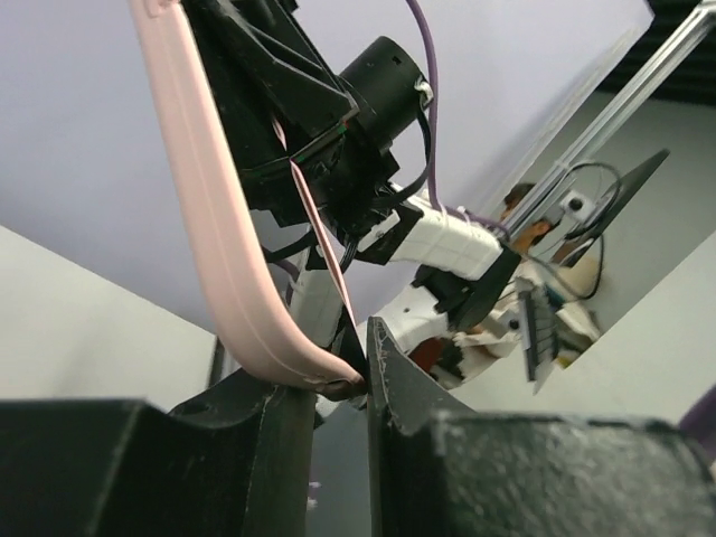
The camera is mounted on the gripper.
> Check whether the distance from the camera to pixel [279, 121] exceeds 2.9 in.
Yes.
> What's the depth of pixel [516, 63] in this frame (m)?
0.764 m.
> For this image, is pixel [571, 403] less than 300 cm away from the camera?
Yes.
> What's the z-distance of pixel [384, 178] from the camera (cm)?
32.0 cm.
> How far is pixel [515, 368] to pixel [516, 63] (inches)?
91.3 in.
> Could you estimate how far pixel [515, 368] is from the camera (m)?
2.747 m.
